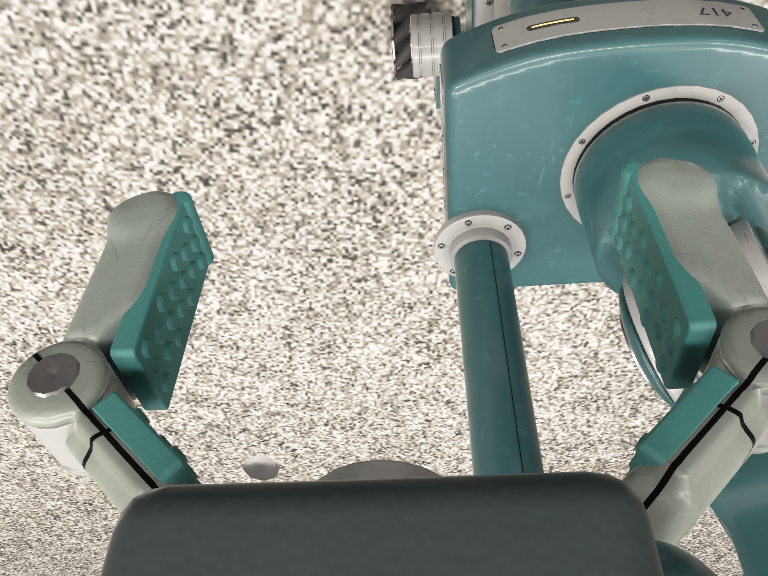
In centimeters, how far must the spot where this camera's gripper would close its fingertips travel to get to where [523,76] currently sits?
46.3

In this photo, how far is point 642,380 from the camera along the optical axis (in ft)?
7.573

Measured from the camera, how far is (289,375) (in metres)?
2.291

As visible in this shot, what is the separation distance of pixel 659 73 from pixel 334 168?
1.171 metres

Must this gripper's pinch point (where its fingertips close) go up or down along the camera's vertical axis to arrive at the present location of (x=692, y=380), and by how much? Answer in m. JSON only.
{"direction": "down", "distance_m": 0.027}

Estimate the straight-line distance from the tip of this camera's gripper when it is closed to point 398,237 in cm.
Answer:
171.0

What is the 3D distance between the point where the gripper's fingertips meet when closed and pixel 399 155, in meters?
1.539

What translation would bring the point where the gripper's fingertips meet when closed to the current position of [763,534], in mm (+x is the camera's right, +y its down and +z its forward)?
(195, 143, 245)

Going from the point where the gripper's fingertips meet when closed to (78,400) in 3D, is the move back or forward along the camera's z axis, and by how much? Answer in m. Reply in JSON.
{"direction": "back", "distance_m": 0.031}

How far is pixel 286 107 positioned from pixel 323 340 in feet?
2.743

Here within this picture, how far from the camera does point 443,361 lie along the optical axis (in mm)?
2232

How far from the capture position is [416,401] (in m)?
2.405

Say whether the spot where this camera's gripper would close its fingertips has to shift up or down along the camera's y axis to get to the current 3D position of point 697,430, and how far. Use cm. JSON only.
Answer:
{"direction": "down", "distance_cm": 3.0}

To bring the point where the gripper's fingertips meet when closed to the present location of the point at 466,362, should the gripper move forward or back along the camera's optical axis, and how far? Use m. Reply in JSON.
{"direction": "forward", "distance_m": 0.455}

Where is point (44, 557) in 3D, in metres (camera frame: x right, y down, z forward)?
(-1.692, 1.343, 3.459)

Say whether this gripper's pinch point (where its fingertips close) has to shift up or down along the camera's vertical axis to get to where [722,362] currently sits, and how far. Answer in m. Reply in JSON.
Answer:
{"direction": "down", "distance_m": 0.023}

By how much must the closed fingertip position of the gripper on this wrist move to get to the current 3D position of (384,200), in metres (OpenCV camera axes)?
(-0.002, -0.204, 1.612)

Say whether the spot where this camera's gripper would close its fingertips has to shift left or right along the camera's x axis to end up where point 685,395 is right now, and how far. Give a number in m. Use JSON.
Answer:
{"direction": "right", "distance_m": 0.032}

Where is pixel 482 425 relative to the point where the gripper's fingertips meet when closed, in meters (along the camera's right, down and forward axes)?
(0.071, 0.117, 0.403)

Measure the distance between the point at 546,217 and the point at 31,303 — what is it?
1814mm
